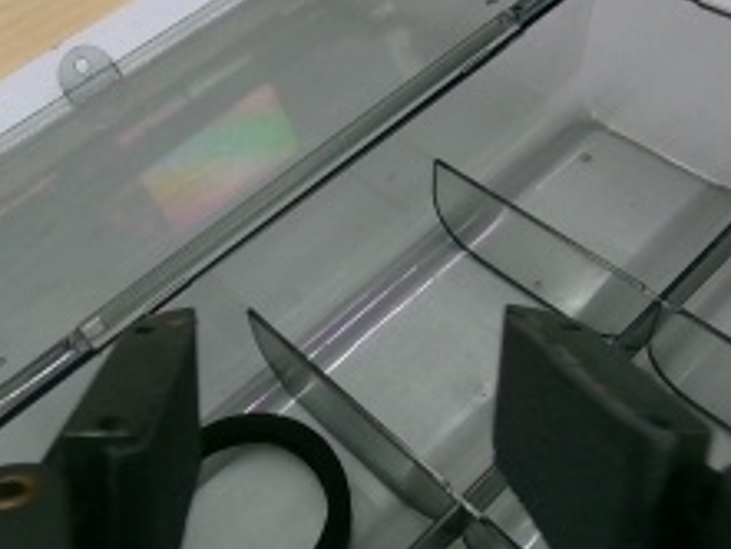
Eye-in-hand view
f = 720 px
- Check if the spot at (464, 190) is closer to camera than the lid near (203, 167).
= Yes
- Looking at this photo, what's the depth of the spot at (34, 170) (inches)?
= 8.7
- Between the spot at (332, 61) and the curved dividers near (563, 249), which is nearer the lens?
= curved dividers near (563, 249)
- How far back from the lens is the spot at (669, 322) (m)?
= 0.151
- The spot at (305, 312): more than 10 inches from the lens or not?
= No
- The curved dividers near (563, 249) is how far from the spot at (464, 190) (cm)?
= 2.8
